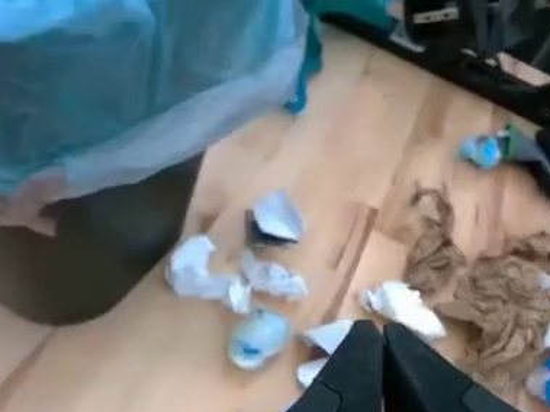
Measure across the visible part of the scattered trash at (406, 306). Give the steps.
True span ~ 6.7 cm
Edges: (371, 289), (441, 324)
Span in the image = sqrt((441 - 371)**2 + (324 - 289)**2) = 78 px
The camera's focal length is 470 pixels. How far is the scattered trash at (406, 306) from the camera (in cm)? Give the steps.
Depth = focal length * true span / span in the image = 470 * 6.7 / 78 = 40.4 cm
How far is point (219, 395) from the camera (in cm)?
32.8
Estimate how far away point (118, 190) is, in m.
0.248
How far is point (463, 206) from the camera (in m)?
0.538
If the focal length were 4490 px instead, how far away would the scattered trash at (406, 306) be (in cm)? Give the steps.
Depth = focal length * true span / span in the image = 4490 * 6.7 / 78 = 385.7 cm
